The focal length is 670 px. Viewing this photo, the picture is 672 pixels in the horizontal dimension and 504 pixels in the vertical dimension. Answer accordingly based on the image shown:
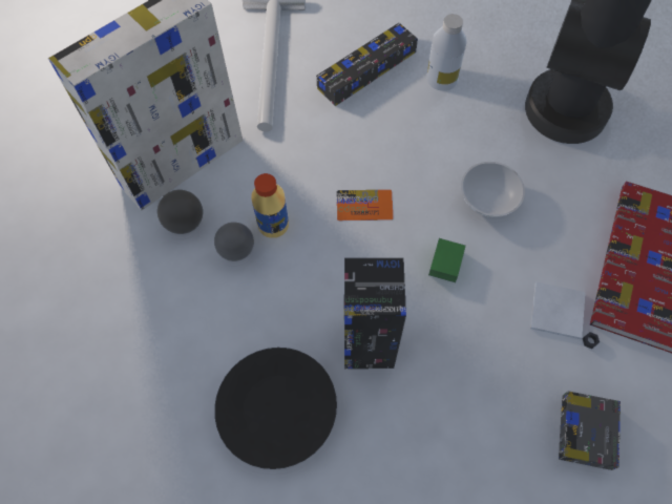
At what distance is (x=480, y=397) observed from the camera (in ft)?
2.913

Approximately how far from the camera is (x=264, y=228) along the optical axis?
976mm

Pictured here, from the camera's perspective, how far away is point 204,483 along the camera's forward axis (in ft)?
2.771

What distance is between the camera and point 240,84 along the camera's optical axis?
3.706 feet

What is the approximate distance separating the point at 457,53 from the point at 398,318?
510 mm

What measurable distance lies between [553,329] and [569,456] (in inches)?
6.97

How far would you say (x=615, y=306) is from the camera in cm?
92.5

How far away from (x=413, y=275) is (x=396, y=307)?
0.806 ft

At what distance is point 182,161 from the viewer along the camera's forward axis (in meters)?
1.004

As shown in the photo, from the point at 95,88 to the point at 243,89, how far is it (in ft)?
1.199

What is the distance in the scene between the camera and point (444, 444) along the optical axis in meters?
0.861

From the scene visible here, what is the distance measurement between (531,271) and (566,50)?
31.8cm

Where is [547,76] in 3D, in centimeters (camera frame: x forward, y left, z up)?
(108.8, -35.0, 29.1)

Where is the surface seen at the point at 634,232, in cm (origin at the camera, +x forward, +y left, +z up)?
(97.6, -44.6, 2.9)

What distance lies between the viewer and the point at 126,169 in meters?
0.931

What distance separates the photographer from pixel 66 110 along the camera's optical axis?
3.634ft

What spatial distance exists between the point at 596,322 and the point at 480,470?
267 millimetres

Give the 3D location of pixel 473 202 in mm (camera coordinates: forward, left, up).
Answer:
(1016, -211, 77)
